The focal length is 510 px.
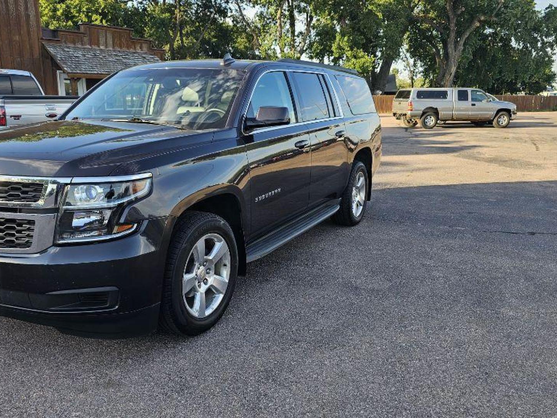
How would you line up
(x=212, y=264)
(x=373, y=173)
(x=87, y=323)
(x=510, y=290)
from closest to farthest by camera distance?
(x=87, y=323), (x=212, y=264), (x=510, y=290), (x=373, y=173)

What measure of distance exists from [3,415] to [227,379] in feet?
3.82

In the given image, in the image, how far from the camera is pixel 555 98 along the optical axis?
57.3 m

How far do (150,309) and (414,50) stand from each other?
1886 inches

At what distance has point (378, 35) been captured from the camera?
3803cm

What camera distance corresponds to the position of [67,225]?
2.74 m

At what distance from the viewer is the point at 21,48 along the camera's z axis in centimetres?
1915

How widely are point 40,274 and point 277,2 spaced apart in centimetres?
3820

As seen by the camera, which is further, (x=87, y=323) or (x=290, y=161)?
(x=290, y=161)

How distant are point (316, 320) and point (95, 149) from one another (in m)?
1.94

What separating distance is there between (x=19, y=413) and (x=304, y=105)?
3.59 metres

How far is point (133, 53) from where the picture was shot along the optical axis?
80.2 ft

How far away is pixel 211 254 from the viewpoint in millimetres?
3548

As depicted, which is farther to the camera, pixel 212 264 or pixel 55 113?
pixel 55 113

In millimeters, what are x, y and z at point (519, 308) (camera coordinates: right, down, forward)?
(1885, 779, 4067)

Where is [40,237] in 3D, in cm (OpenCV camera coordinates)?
(-128, 16, 275)

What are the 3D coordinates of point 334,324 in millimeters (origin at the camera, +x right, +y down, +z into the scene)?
(399, 828, 3714)

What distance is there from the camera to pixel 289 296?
4218mm

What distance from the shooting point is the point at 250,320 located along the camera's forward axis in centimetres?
375

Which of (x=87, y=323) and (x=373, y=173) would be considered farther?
(x=373, y=173)

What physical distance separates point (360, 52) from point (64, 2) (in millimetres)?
22844

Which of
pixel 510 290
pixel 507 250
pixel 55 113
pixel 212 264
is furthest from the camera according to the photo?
pixel 55 113

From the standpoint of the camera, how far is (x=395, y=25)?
1471 inches
